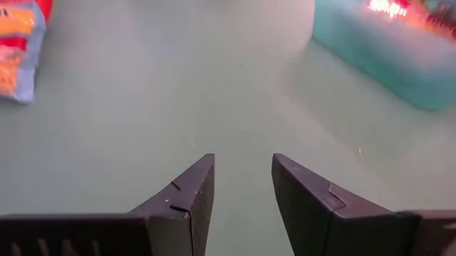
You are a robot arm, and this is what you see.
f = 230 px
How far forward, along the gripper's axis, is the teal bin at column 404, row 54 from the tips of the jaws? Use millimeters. around 130 mm
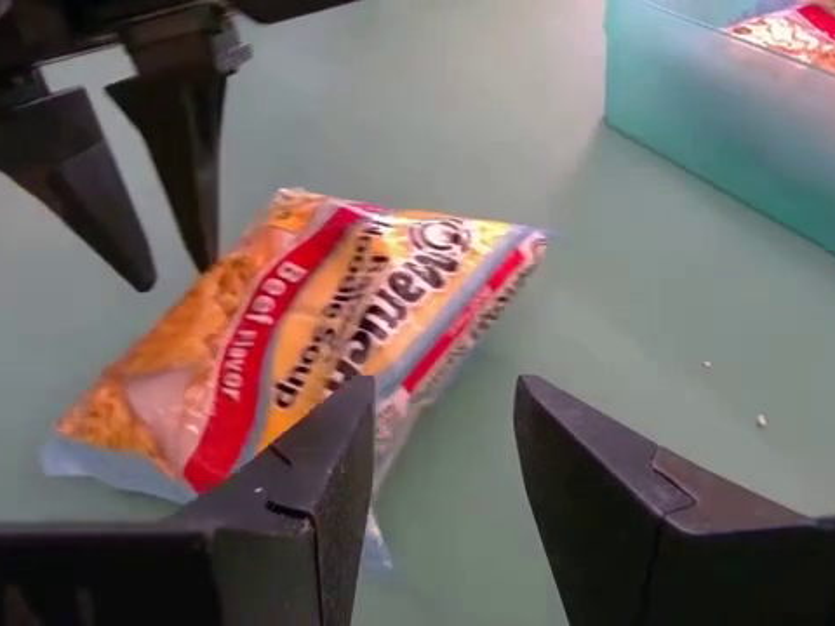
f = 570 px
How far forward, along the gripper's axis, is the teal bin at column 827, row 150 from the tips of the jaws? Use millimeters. around 122 mm
